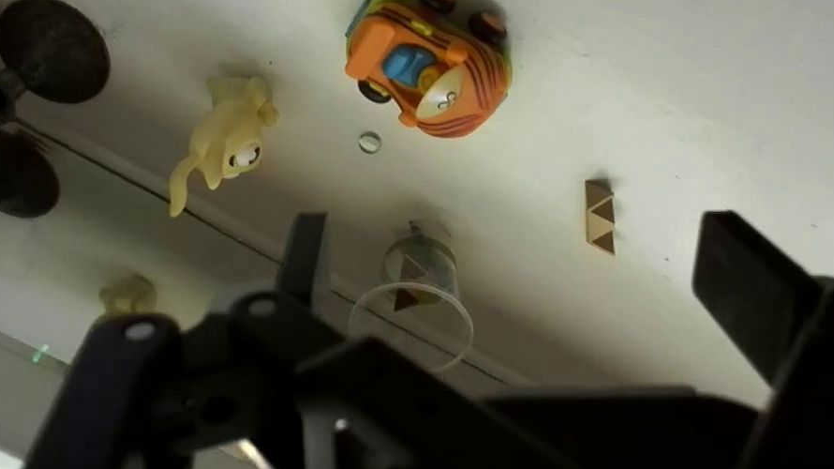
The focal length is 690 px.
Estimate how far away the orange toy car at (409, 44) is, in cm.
47.4
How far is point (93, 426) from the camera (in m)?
0.087
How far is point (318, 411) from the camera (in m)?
0.091
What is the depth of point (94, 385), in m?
0.095
